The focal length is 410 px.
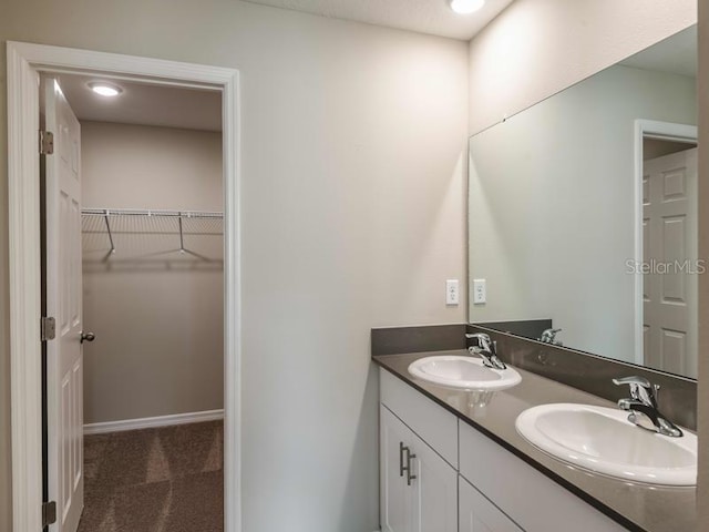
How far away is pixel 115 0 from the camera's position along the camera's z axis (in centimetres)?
157

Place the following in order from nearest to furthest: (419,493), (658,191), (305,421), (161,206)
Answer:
(658,191) → (419,493) → (305,421) → (161,206)

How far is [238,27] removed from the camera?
1.71 meters

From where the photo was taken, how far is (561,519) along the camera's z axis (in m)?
0.87

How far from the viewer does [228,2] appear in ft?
5.58

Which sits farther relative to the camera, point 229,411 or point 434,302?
point 434,302

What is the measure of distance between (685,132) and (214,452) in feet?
9.99

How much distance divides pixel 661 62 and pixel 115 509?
3.04m

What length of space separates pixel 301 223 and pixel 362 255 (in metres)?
0.32

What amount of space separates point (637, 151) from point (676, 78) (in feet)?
0.70

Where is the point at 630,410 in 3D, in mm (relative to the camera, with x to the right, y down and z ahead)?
(740, 387, 1100)

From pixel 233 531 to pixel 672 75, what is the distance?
2228mm

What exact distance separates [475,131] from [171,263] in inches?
98.8

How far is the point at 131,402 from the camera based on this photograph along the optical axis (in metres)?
3.21

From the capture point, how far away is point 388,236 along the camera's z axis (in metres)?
1.93

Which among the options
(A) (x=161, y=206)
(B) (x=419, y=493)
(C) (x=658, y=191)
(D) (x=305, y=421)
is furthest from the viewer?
(A) (x=161, y=206)

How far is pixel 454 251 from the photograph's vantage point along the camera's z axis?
2.04 meters

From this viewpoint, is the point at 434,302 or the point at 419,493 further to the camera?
the point at 434,302

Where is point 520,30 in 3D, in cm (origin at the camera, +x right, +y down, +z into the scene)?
(69, -98, 171)

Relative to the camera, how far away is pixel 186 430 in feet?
10.6

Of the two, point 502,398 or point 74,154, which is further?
point 74,154

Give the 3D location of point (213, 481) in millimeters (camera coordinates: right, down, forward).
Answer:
(-851, 1298, 2475)

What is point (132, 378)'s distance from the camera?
321 cm
